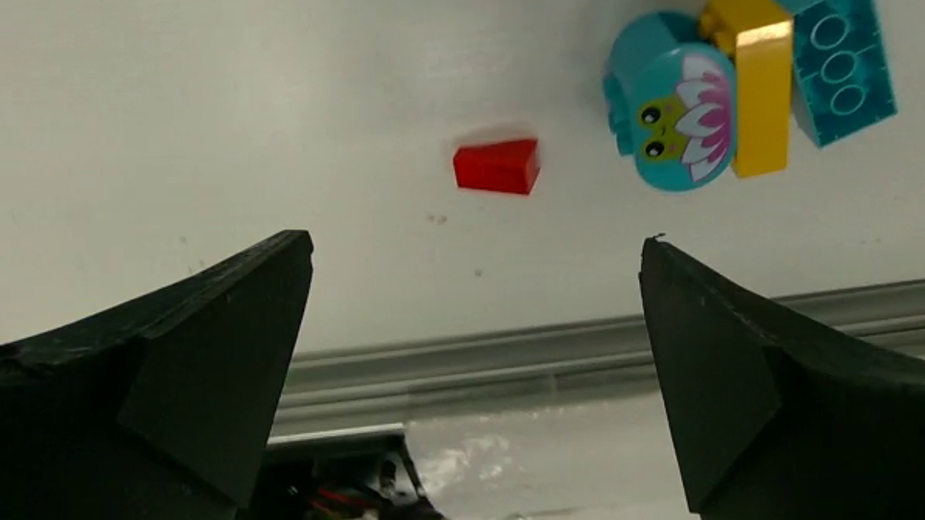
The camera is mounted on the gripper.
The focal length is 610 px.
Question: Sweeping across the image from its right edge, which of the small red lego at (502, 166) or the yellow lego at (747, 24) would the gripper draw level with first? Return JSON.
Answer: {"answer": "the yellow lego"}

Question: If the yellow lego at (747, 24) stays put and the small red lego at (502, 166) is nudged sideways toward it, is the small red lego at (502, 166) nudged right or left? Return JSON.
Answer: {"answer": "right"}

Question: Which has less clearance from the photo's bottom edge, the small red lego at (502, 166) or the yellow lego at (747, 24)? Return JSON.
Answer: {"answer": "the small red lego"}

